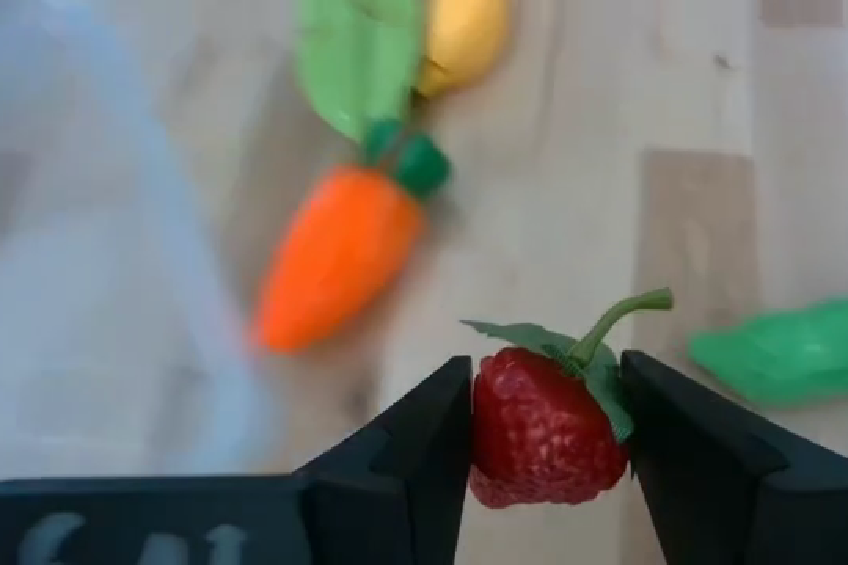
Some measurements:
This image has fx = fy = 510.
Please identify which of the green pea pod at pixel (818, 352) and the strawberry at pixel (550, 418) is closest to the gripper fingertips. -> the strawberry
